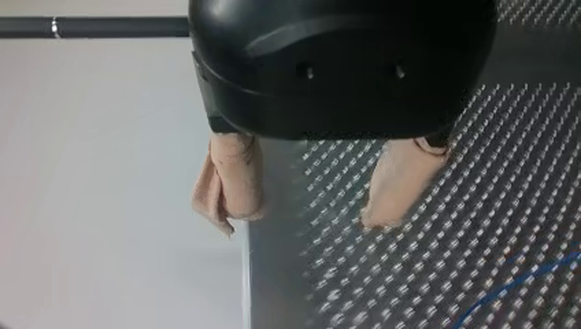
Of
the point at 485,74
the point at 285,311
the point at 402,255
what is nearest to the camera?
the point at 285,311

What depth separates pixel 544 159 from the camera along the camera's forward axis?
47.3cm

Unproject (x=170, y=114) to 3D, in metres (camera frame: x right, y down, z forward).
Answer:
(-0.147, -0.074, 0.491)

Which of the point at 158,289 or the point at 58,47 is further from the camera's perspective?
the point at 58,47

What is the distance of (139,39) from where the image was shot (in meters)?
0.583

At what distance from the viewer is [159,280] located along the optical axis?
1.205 ft

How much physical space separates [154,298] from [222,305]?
0.194ft

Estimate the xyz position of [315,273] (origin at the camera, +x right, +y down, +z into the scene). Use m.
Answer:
(0.018, 0.086, 0.373)

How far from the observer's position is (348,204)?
418mm

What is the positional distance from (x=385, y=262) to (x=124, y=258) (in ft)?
0.783

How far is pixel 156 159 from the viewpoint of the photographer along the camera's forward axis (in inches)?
17.67

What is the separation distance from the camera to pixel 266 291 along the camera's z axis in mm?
361

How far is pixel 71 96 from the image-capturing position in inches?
19.63

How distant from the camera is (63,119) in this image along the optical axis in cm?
47.5

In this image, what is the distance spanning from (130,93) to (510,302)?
46.6 cm

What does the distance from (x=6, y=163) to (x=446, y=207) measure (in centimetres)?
45.6

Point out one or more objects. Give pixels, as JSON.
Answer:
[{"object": "cable", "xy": [521, 281]}]

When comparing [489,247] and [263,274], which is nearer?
[263,274]
